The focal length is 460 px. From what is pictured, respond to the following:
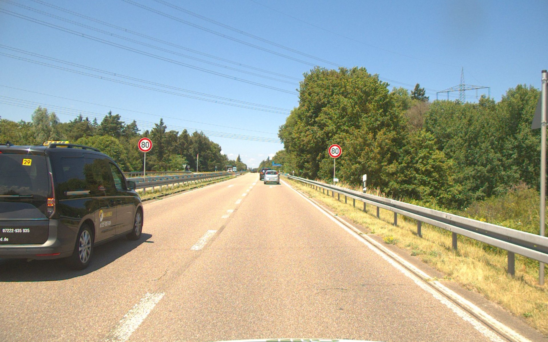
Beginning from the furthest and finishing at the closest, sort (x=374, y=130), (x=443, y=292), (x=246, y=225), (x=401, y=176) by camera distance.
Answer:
1. (x=374, y=130)
2. (x=401, y=176)
3. (x=246, y=225)
4. (x=443, y=292)

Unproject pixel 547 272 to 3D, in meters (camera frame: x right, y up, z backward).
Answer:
(4.06, -1.50, -6.94)

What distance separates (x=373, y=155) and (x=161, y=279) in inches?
1208

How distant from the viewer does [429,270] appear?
23.7 feet

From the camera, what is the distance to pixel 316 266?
24.4 feet

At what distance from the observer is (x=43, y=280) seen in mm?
5541

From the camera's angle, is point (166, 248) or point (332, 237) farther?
point (332, 237)

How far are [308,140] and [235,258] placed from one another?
139 ft

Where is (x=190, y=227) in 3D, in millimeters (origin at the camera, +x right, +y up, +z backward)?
(-2354, -1507, -12356)

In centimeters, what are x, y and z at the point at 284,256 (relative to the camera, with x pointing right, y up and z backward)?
(10, -151, -832)

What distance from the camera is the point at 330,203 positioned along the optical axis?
2070 centimetres

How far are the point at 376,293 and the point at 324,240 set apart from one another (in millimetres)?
4343

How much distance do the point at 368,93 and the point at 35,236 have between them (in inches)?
1562

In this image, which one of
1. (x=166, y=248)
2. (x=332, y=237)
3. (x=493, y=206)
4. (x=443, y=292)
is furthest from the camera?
(x=493, y=206)

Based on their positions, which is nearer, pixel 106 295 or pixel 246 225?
pixel 106 295

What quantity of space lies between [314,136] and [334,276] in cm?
4362

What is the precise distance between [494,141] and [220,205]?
4860cm

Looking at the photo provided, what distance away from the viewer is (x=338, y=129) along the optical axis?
4346 centimetres

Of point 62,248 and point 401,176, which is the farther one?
point 401,176

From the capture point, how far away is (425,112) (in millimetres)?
65388

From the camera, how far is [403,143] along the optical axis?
4503 cm

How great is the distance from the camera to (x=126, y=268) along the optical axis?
23.3 feet

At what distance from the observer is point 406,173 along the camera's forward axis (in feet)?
138
